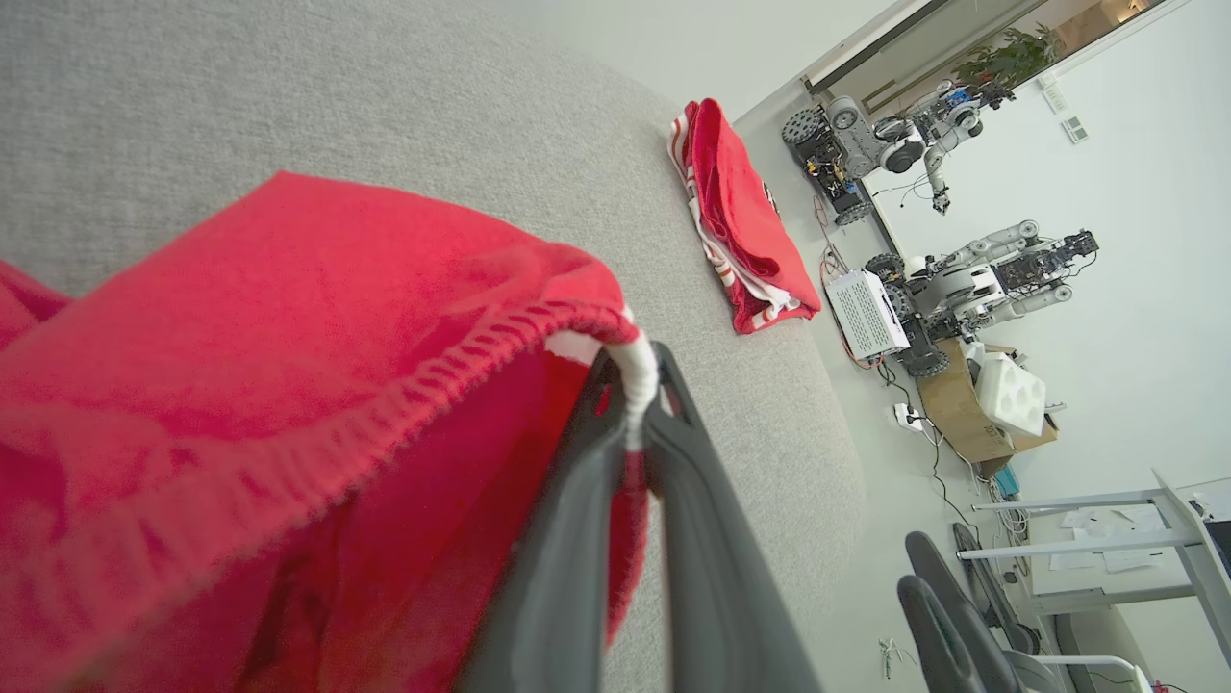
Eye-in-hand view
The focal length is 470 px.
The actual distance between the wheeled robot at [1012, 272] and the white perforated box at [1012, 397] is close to 602 mm.
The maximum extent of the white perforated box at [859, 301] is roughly 331 mm.
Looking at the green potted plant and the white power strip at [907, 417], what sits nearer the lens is the white power strip.
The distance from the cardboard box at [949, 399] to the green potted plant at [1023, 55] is 2802 mm.
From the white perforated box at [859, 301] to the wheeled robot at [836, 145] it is 1137 mm.
